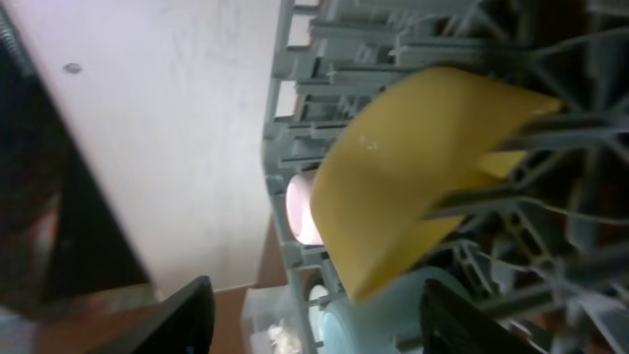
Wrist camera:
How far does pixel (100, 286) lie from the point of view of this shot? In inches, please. That's 41.6 in.
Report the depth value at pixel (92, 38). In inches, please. The depth is 16.4 in.
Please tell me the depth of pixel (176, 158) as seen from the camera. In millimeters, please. Around 637 mm.
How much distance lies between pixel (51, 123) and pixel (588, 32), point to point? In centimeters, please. 65.8 cm or so.
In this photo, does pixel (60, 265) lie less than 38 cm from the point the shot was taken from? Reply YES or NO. NO.
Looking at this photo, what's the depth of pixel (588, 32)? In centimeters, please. Approximately 13.7 cm.
